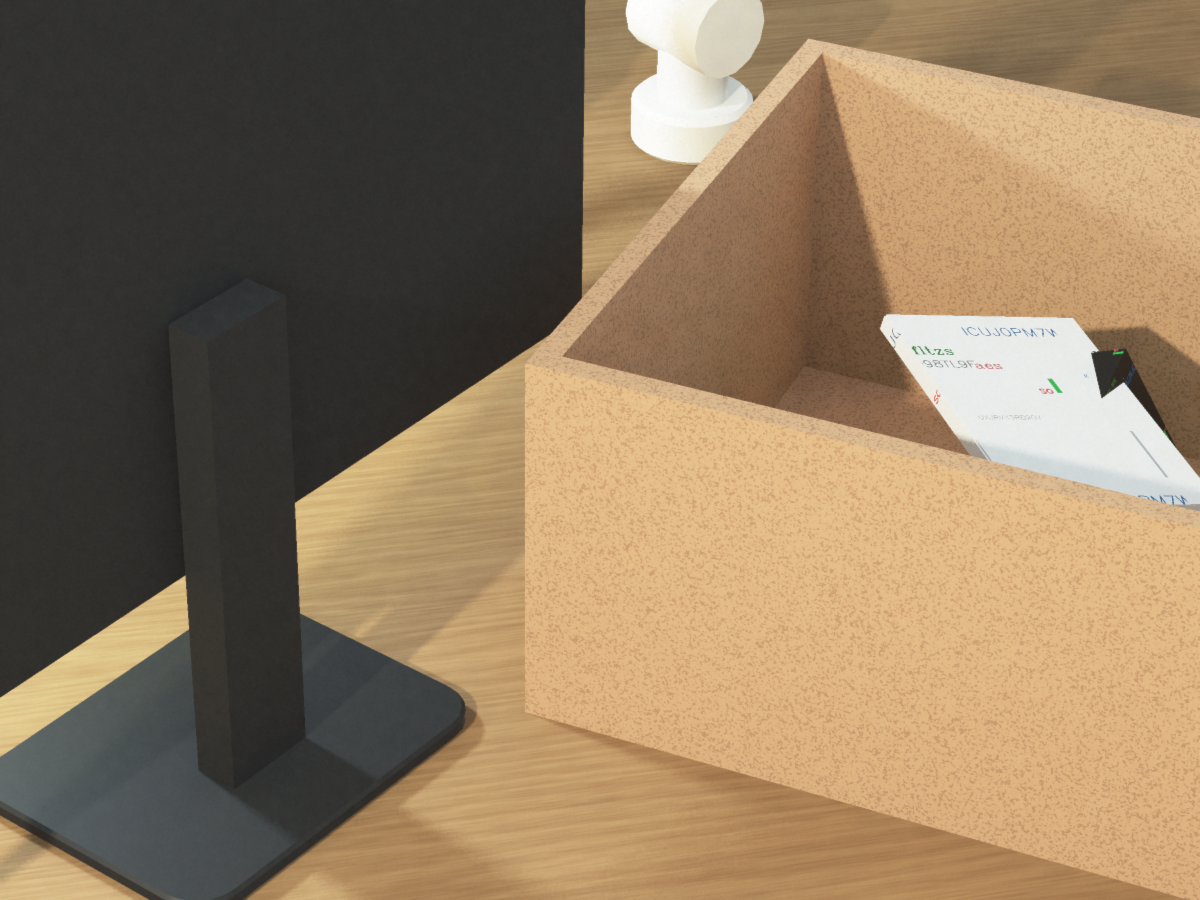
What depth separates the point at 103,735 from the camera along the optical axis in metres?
1.754

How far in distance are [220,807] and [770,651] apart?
0.957 feet

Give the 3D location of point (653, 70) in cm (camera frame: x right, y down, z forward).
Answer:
(3.9, -27.5, 242.3)

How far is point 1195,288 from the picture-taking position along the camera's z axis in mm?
1940

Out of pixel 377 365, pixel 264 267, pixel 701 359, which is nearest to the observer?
pixel 264 267

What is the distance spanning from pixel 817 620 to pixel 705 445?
108 millimetres

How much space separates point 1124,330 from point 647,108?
1.500 feet

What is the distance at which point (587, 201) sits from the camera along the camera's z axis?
2.260 m

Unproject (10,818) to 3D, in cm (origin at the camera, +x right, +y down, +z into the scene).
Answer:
(-30.1, 18.8, 170.6)

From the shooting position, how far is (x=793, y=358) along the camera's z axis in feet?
6.739

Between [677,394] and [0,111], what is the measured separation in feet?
1.250

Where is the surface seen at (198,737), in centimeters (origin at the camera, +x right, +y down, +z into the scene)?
(-20.6, 14.8, 171.8)

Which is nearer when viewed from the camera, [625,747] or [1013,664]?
[1013,664]

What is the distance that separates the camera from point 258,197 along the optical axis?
1606mm

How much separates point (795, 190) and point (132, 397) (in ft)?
1.754

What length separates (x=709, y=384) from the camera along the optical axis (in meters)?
1.911

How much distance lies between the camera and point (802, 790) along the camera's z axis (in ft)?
5.706

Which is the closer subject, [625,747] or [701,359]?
[625,747]

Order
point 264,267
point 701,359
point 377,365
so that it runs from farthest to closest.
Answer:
point 701,359
point 377,365
point 264,267

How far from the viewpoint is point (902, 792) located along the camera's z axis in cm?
171.2

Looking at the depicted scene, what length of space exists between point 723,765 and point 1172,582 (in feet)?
0.947

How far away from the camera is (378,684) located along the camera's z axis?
179.4 centimetres

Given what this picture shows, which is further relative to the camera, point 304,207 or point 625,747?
point 625,747
